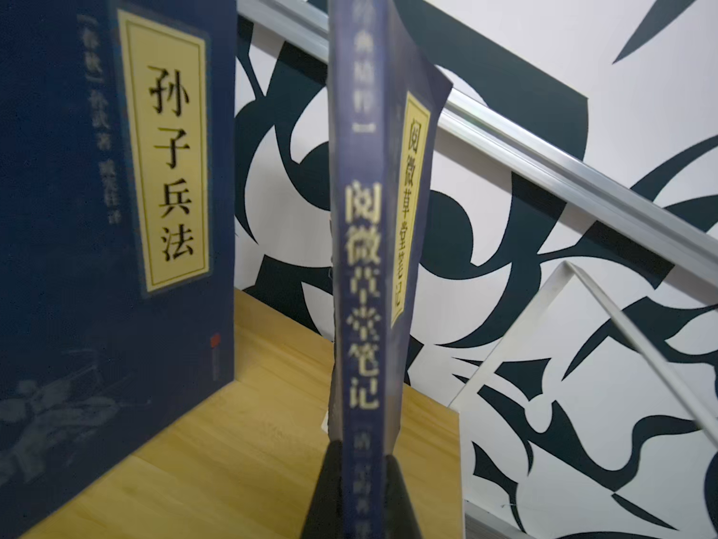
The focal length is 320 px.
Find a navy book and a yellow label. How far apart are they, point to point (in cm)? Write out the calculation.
Navy book: at (87, 93), depth: about 9.9 cm
Yellow label: at (163, 54), depth: about 11.3 cm
Offset in the image plane: about 2.5 cm
Depth offset = 11.3 - 9.9 = 1.4 cm
Total distance = sqrt(offset in the image plane^2 + depth offset^2) = sqrt(2.5^2 + 1.4^2) = 2.9 cm
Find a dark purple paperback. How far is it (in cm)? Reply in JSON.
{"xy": [384, 248], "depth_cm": 5.2}
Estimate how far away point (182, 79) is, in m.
0.122
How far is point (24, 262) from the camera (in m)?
0.099
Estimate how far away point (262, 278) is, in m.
0.424
